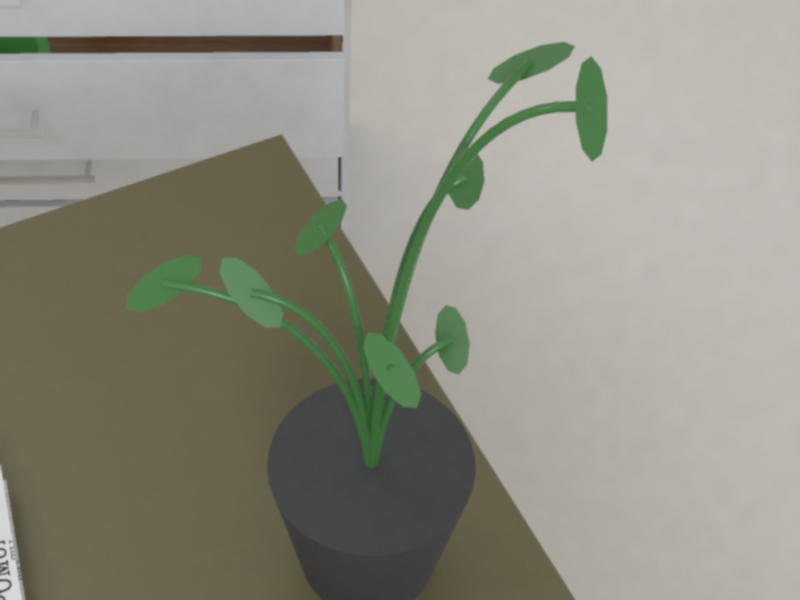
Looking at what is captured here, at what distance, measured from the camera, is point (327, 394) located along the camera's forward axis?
0.777 m

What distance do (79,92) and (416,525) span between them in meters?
0.931

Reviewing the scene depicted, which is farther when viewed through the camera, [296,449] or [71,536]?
[71,536]

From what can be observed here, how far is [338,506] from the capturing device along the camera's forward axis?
2.420 ft

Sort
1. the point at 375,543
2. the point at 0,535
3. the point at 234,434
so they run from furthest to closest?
the point at 234,434
the point at 0,535
the point at 375,543

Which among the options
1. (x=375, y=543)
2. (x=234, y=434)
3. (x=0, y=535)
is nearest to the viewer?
(x=375, y=543)

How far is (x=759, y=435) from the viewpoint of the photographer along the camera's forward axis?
200.2 centimetres

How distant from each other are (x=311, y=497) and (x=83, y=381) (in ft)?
0.681

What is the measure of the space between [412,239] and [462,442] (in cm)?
16.7

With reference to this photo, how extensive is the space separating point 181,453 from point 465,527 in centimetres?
16.2

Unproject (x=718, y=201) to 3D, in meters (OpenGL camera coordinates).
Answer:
(0.462, 0.143, -2.252)

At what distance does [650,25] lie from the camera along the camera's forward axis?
2.482 meters

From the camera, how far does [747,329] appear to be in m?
2.108

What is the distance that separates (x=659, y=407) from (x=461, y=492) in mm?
1316

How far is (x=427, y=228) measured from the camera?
608mm

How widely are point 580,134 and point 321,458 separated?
10.80 inches

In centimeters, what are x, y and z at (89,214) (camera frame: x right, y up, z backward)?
(-19.3, 5.3, -96.5)

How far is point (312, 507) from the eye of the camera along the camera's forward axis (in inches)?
29.01

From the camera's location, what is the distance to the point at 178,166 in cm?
195.3

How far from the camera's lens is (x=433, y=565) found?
78.0 cm

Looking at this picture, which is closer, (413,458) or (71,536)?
(413,458)

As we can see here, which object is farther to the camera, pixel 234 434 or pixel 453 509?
pixel 234 434

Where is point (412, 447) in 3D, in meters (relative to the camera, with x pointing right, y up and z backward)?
(0.006, -0.072, -0.760)
